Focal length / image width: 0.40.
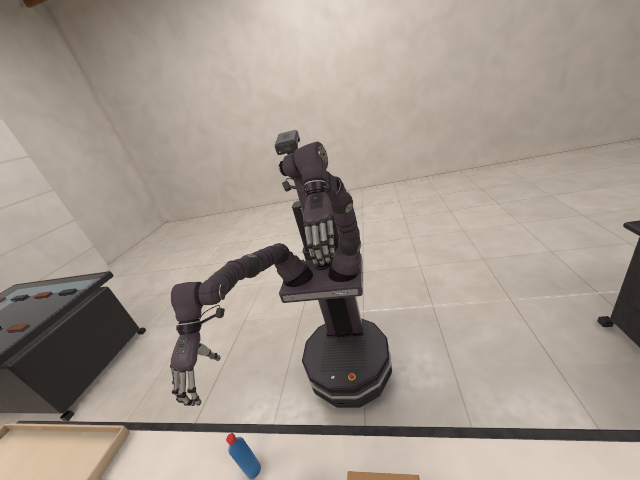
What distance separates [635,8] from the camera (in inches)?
144.27

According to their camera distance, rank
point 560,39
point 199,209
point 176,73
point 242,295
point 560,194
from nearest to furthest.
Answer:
point 242,295, point 560,194, point 560,39, point 176,73, point 199,209

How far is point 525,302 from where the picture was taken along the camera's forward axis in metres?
2.184

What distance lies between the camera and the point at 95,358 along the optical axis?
2.483 meters

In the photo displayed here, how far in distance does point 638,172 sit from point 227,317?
5351 millimetres

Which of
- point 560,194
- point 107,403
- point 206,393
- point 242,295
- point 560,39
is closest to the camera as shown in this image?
point 206,393

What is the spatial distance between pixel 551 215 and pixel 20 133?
7143 mm

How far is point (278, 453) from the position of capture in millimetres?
941

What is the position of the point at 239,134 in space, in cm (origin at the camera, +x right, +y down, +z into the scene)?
(-151.7, -198.8, 516.5)

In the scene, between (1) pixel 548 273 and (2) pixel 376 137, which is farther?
(2) pixel 376 137

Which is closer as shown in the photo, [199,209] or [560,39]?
[560,39]

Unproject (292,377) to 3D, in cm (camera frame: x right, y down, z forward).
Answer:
(-20.9, 104.5, 208.3)

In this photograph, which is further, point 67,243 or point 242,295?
point 67,243

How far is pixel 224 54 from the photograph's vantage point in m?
4.544

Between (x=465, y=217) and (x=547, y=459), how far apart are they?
3151 millimetres

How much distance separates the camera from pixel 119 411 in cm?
217.7

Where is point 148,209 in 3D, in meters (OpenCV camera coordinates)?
(-3.747, -0.666, 5.988)

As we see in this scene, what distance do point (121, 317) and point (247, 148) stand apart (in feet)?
11.892

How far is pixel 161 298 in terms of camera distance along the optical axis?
3525 mm

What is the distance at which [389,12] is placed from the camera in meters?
4.009

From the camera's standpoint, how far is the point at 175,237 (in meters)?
5.409

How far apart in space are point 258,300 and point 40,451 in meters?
1.946

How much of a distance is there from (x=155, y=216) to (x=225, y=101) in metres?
3.057
